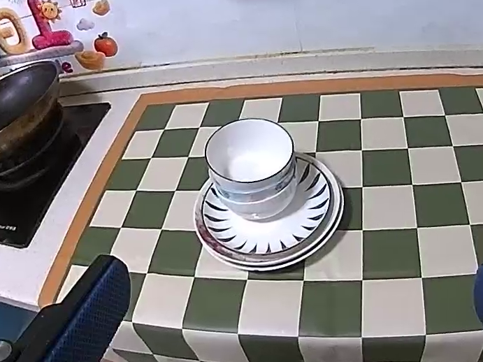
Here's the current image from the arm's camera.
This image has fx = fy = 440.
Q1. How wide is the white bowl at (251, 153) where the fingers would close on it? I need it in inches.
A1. 4.6

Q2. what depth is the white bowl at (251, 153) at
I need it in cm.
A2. 59.8

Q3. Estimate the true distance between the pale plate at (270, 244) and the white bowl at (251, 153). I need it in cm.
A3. 12.8

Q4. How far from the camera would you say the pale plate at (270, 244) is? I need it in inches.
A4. 22.6

